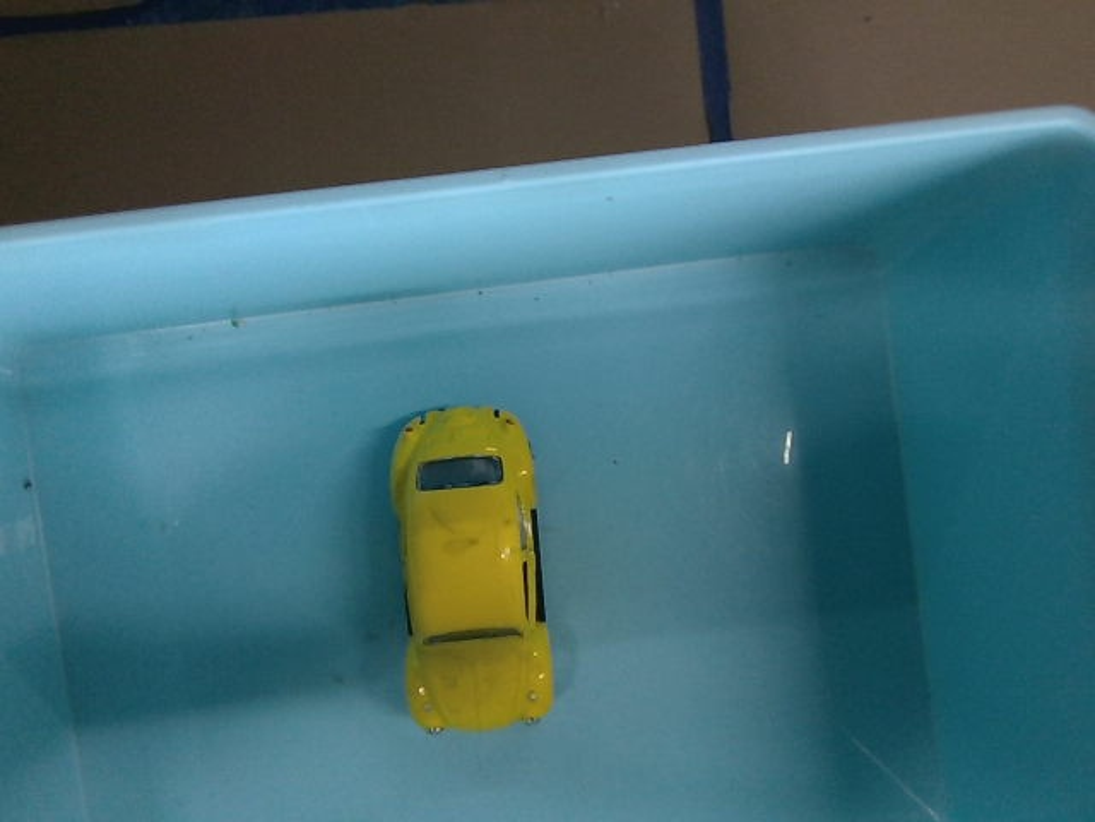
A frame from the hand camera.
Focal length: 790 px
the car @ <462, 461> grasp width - 4.4 cm
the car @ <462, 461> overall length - 10.3 cm
